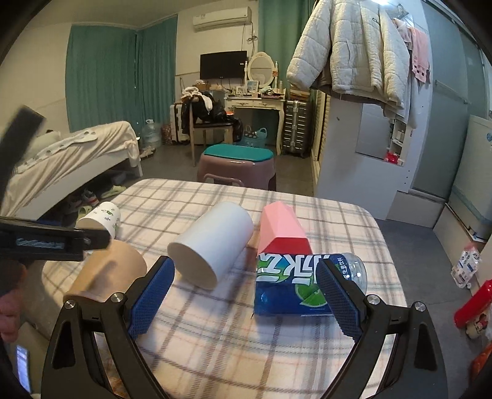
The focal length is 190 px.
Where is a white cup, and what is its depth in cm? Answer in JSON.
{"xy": [205, 251], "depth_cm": 18.0}
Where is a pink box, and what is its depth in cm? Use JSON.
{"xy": [282, 234], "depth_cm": 20.6}
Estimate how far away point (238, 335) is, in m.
0.16
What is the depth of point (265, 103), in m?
2.04
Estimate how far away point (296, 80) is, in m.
0.71
